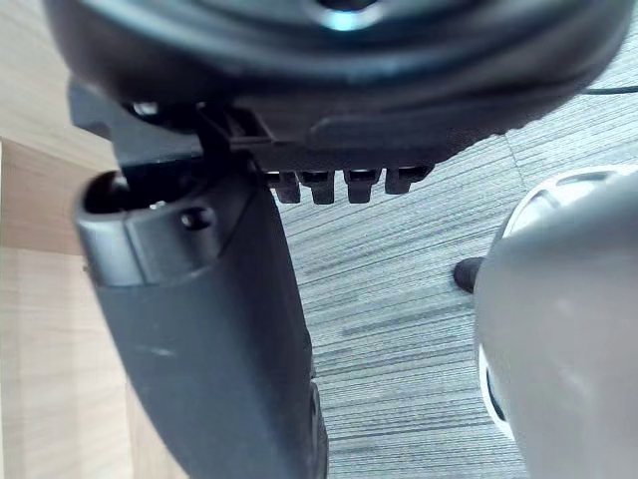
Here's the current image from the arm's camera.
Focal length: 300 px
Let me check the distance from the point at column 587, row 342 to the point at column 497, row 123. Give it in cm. 8.8
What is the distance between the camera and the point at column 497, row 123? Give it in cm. 5.6
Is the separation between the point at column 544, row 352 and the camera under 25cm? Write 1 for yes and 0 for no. 1
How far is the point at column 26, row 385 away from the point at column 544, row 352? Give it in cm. 76.4
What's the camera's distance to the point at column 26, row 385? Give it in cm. 52.0
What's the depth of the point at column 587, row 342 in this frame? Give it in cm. 9.8
